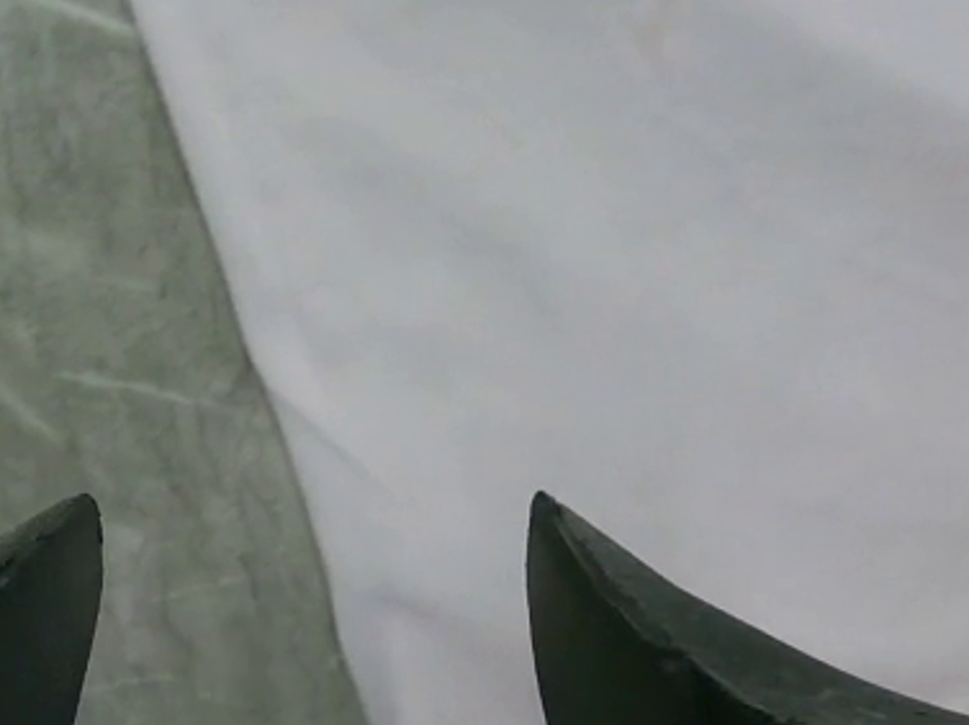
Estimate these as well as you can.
[INFO] gap fingertips the white cloth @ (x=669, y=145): 142 millimetres
